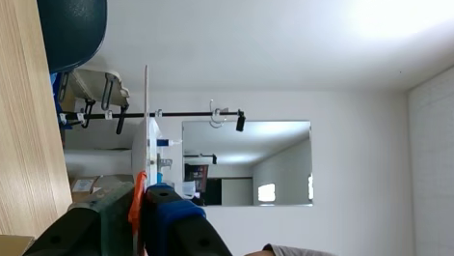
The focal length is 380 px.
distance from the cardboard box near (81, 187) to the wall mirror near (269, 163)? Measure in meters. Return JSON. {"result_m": 1.422}
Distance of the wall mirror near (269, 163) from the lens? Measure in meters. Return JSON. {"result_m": 2.826}
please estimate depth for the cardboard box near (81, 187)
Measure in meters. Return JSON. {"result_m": 2.149}
